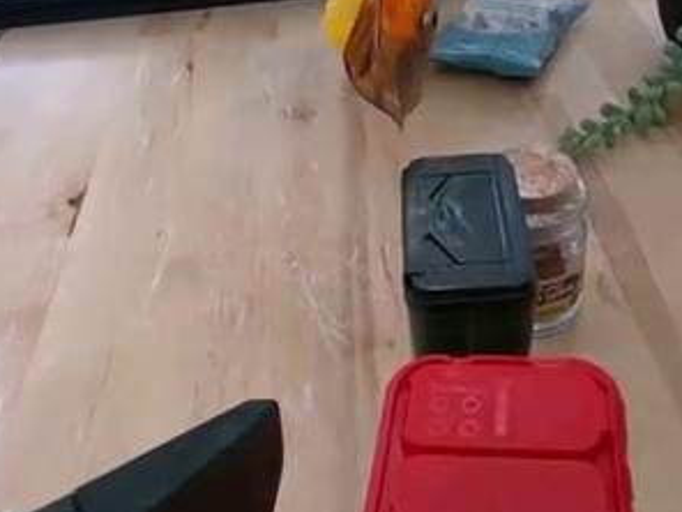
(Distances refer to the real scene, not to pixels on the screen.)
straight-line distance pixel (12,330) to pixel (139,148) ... 12.5cm
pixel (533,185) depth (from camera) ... 23.3cm
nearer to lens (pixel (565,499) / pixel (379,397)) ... Pixel (565,499)
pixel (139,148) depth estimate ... 39.5cm
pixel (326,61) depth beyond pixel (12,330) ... 14.1cm
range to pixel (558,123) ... 36.4cm
